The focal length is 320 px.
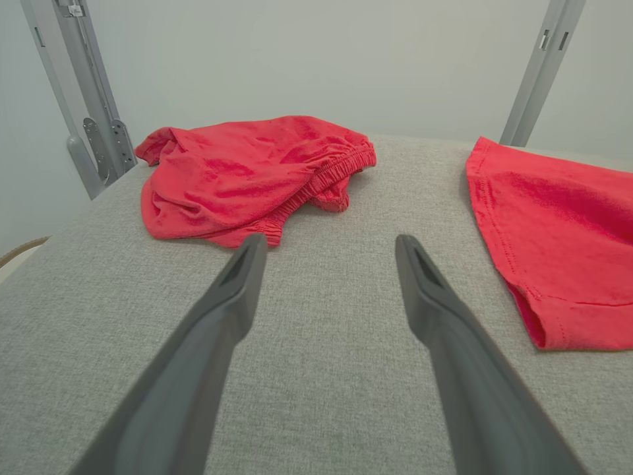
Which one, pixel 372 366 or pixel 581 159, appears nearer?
pixel 372 366

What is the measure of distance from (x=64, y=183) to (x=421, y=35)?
83.5 centimetres

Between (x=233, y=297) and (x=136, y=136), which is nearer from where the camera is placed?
(x=233, y=297)

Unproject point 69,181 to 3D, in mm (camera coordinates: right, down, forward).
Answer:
(-555, -127, 709)

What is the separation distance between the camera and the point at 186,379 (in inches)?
2.61

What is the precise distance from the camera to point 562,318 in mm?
198

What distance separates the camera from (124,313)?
0.217m

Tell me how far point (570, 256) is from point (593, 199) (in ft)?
0.203

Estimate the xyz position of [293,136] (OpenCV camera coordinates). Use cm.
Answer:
(-2.6, -11.7, 36.8)

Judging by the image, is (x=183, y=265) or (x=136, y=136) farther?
(x=136, y=136)

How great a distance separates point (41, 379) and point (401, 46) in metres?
0.769

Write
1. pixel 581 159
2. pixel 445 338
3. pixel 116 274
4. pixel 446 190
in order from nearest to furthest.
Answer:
pixel 445 338, pixel 116 274, pixel 446 190, pixel 581 159

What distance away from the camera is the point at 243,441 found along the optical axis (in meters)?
0.167

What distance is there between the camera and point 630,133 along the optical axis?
726 millimetres

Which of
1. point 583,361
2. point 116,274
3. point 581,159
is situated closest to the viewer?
point 583,361

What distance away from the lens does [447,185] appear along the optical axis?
0.340 metres

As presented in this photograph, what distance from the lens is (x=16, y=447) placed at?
6.27 inches

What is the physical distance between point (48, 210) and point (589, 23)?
1.185 meters

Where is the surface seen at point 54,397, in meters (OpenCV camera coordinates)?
(-0.147, 0.090, 0.177)

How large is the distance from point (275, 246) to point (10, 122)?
631 mm

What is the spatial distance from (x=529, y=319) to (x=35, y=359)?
1.034ft

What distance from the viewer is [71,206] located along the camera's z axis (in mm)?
721

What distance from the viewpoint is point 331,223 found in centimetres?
28.4
